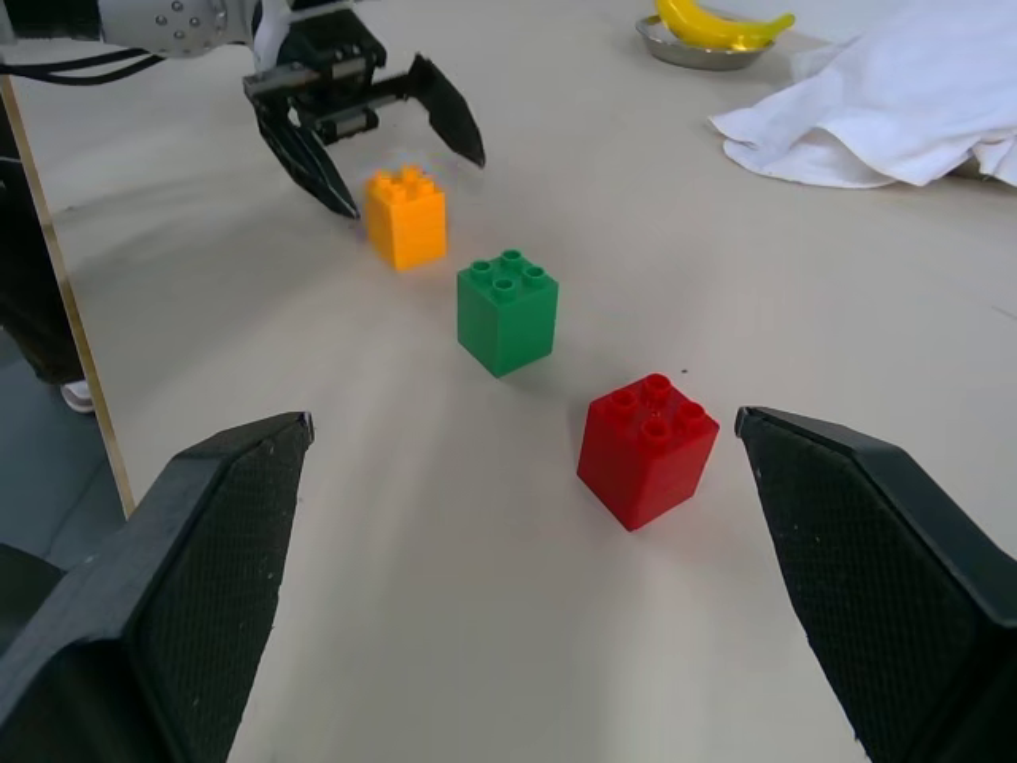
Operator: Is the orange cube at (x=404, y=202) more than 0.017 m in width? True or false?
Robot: True
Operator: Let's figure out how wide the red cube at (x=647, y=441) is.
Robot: 0.048 m
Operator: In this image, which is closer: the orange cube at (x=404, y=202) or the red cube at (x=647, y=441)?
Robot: The red cube
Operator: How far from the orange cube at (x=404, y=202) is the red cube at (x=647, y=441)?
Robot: 0.182 m
